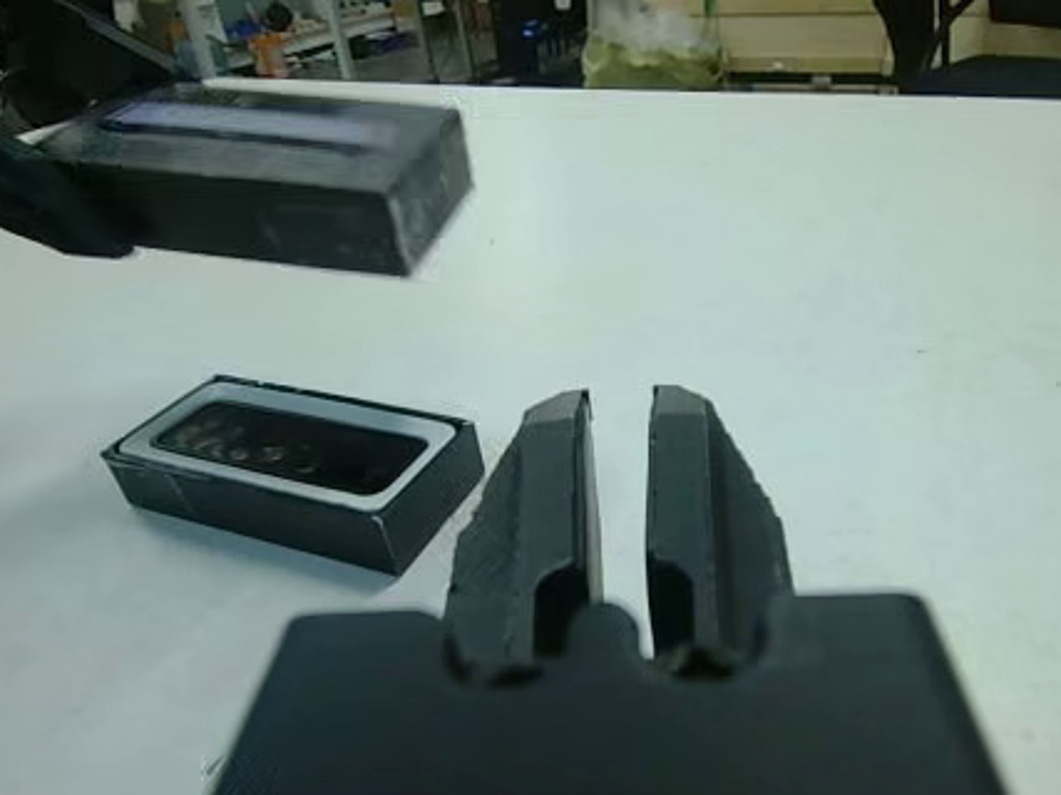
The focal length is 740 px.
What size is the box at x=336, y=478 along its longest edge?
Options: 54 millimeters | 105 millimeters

105 millimeters

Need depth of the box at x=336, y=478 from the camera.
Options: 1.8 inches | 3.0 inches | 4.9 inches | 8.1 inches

8.1 inches

